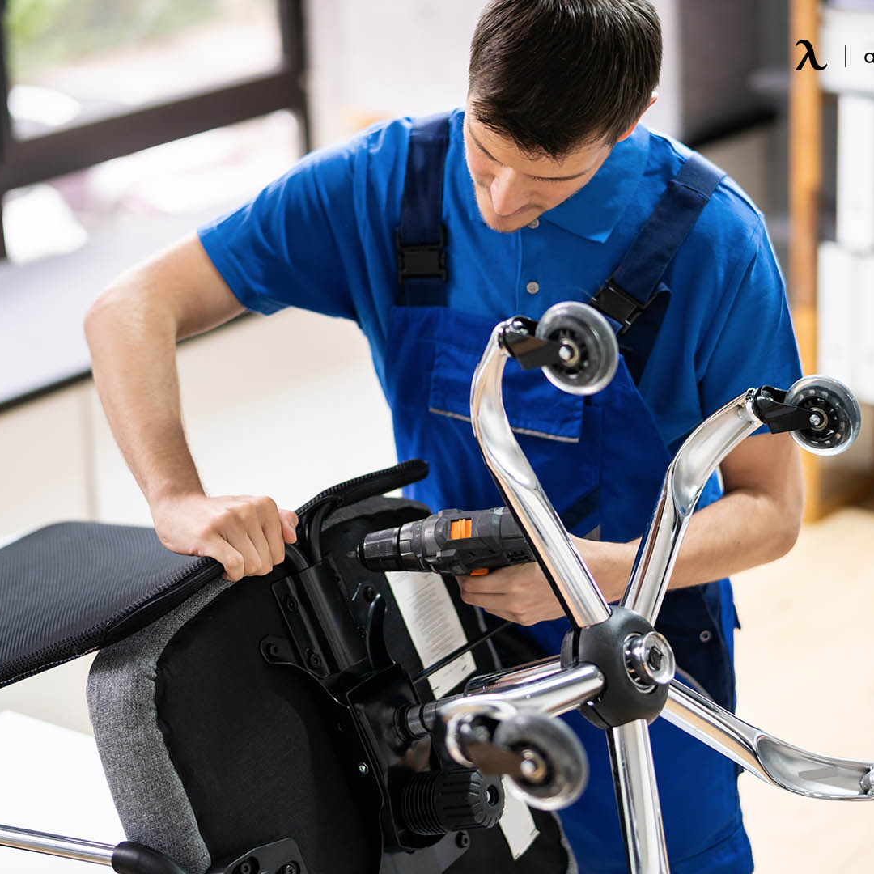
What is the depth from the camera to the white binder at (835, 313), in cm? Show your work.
Opposite edges: (836, 244), (835, 378)
True size across the line of sight ≈ 30.5 cm
Size in pixels = √((836 - 835)² + (378 - 244)²) = 134 px
Focal length ≈ 1540 px
Distance from the camera = focal length · true size / size in pixels = 1540 · 30.5 / 134 = 350.5 cm
